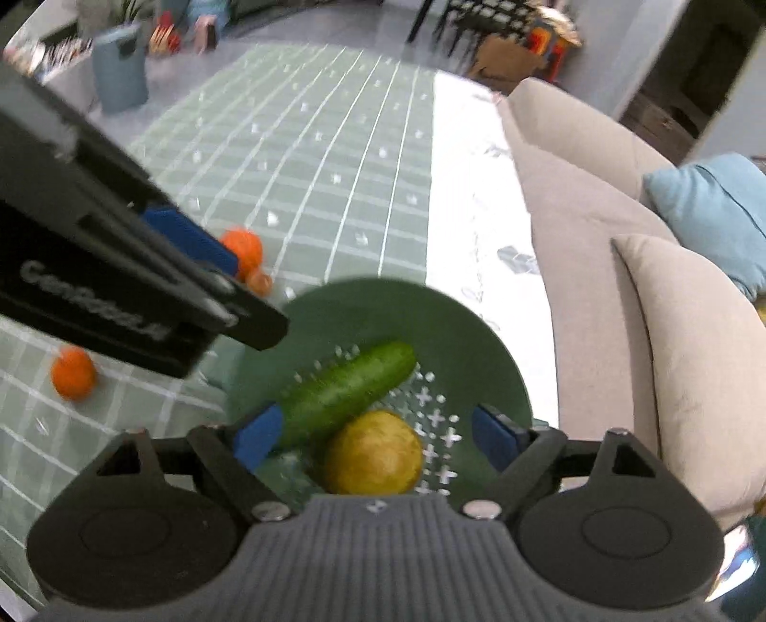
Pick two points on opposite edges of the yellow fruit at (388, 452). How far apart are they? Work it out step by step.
Real size ≈ 6.1 cm
Edge pixels: (327, 452), (422, 452)
Size in the image = 422 - 327 = 95 px
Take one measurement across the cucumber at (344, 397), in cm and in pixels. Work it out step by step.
Real size ≈ 3.6 cm
Edge pixels: (328, 368), (355, 416)
Size in the image = sqrt((355 - 328)^2 + (416 - 368)^2) = 55 px
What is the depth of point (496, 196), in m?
0.48
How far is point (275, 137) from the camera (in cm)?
45.0
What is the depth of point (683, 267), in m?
0.39
